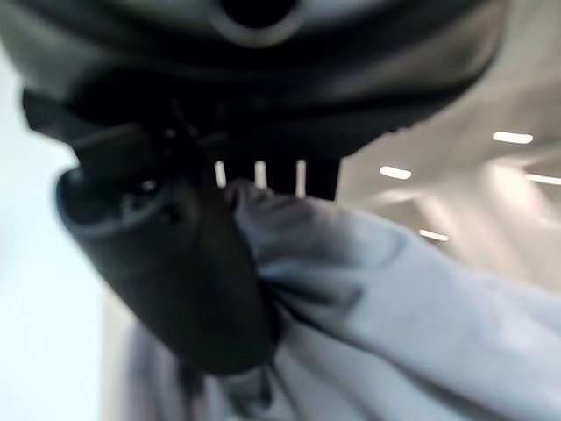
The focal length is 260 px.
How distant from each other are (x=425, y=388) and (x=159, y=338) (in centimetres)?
6.7

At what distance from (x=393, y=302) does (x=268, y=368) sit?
0.039m

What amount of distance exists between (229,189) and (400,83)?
0.058 meters

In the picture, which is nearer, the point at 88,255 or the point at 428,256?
the point at 88,255

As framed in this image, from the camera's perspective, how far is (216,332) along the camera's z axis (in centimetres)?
6.5

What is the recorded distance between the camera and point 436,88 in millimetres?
64

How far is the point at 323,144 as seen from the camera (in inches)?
2.84

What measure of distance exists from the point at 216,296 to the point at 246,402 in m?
0.033

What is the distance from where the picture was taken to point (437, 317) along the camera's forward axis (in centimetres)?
7.2

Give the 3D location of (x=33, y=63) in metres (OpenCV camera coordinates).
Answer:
(-0.043, -0.027, 0.045)

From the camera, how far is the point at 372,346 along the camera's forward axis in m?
0.067

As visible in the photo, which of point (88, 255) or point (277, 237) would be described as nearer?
point (88, 255)

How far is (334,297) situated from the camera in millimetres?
73

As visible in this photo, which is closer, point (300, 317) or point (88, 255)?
point (88, 255)

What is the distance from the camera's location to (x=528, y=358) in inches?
2.69

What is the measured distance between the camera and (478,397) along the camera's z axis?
0.065 metres

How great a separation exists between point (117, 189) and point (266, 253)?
1.61 inches

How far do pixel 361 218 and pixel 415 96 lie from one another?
0.119 ft

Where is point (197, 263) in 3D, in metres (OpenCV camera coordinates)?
(-0.018, 0.010, 0.058)

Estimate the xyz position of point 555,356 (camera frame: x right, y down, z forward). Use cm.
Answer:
(7.2, 3.6, 6.8)

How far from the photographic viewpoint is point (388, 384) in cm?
6.6
